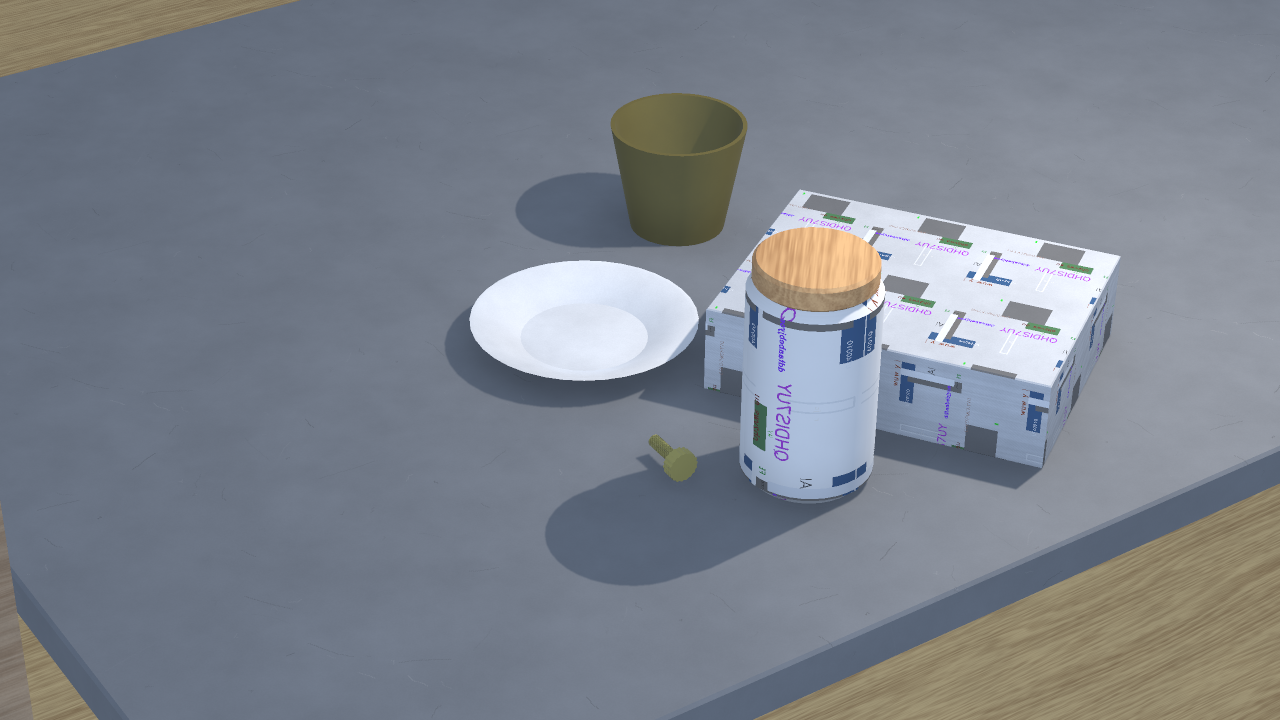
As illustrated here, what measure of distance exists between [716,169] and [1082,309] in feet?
0.905

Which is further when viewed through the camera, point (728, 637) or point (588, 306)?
point (588, 306)

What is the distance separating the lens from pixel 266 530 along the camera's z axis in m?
1.461

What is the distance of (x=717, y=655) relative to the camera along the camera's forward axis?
1370mm

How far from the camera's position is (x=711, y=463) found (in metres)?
1.521

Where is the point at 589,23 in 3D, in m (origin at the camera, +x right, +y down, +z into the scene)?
(-0.040, -0.265, 2.031)

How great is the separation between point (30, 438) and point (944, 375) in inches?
21.41

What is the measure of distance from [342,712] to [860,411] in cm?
34.3

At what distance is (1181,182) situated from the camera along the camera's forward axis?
181.9 centimetres

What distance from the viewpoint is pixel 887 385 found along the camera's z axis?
1533 mm

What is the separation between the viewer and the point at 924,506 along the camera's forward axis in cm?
148.6

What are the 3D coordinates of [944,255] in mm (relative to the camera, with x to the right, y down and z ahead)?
(191, -65, 1614)

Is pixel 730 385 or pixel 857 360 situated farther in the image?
pixel 730 385

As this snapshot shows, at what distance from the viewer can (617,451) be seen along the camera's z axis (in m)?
1.530

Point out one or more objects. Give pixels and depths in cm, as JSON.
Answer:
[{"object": "jar", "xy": [811, 364], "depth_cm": 142.9}, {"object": "box", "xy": [956, 326], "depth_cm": 154.2}]

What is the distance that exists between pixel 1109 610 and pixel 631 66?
0.832 m

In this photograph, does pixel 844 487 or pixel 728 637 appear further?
pixel 844 487

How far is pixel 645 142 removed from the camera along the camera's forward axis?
5.786ft
